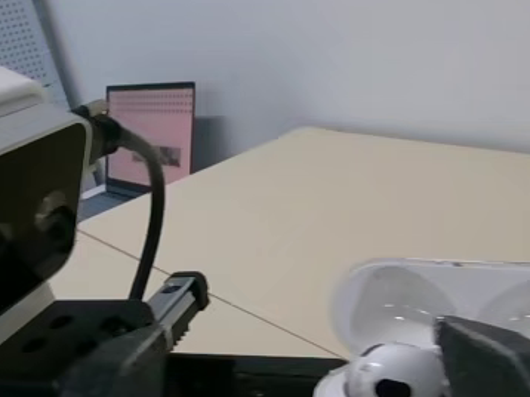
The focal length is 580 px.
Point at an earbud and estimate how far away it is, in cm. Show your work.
Pixel: (394, 385)
Edges: (345, 384), (443, 384)
Span in the image = 443 − 345 = 98 px
Real span ≈ 1.7 cm
Distance from the camera = focal length × real span ÷ span in the image = 580 × 1.7 ÷ 98 = 10.1 cm
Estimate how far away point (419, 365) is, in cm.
10.2
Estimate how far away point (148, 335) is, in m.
0.098
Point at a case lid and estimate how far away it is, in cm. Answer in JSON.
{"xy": [388, 299], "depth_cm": 11.4}
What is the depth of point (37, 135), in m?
0.111
